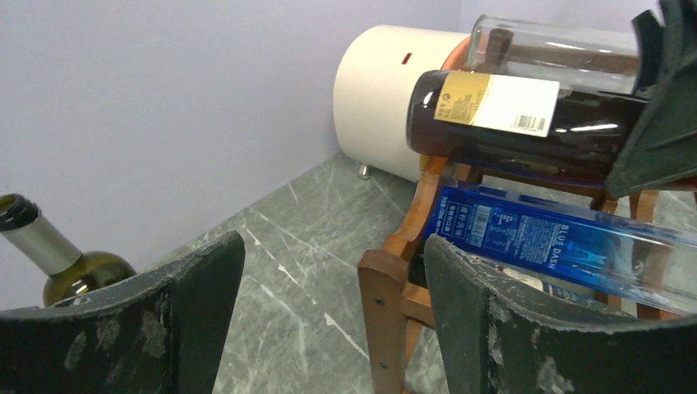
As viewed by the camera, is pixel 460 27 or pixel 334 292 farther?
pixel 460 27

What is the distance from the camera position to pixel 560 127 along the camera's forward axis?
246 millimetres

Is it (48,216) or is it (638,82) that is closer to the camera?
(638,82)

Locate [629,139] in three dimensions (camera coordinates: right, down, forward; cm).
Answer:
(17.9, -3.8, 22.2)

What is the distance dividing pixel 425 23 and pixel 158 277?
2.619ft

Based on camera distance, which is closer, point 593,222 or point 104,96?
point 593,222

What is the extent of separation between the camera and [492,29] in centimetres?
39.9

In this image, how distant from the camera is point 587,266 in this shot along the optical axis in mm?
306

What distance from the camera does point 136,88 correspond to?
18.17 inches

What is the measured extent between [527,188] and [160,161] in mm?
603

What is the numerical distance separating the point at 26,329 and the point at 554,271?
35.8cm

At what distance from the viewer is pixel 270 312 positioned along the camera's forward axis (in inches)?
19.65

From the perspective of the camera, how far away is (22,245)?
10.60 inches

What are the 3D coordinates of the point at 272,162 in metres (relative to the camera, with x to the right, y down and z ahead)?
(-0.139, -0.067, 0.659)

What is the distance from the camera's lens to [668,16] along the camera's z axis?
193 millimetres

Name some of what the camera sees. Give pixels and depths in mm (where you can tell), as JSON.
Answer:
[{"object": "dark glass wine bottle", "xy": [493, 115]}, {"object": "reddish-brown wooden wine rack", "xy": [386, 312], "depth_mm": 243}, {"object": "white cylinder", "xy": [378, 99], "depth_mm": 516}, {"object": "bright blue bottle", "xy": [560, 246], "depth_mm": 312}, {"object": "olive-green glass bottle", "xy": [49, 263]}]

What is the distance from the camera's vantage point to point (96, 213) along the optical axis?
1.638 ft

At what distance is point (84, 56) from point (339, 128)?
35.0 centimetres
